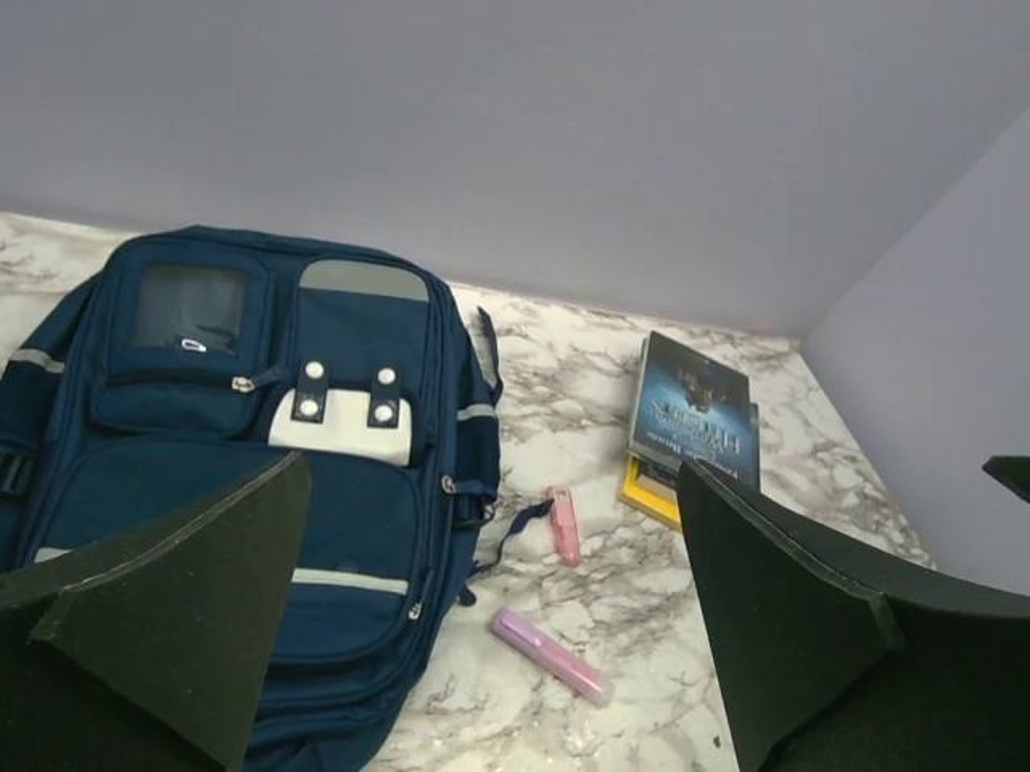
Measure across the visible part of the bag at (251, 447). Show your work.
Physical span ~ 38.7 cm
Endpoints: (68, 295), (447, 610)
Span in pixels = sqrt((447 - 68)**2 + (610 - 295)**2) = 493 px
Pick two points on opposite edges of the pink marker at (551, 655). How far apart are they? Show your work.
Physical span ~ 12.1 cm
Endpoints: (494, 615), (610, 697)
Span in pixels = sqrt((610 - 494)**2 + (697 - 615)**2) = 142 px
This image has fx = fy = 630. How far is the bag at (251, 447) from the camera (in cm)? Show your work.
Depth = focal length * physical span / span in pixels = 630 * 38.7 / 493 = 49.5 cm
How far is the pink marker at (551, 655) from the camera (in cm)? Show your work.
Depth = focal length * physical span / span in pixels = 630 * 12.1 / 142 = 53.7 cm
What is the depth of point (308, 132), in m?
0.65
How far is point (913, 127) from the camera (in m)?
0.80
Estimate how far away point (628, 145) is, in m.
0.74
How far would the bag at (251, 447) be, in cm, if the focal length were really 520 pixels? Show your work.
Depth = focal length * physical span / span in pixels = 520 * 38.7 / 493 = 40.8 cm
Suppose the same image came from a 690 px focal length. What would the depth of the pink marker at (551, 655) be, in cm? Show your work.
Depth = focal length * physical span / span in pixels = 690 * 12.1 / 142 = 58.8 cm
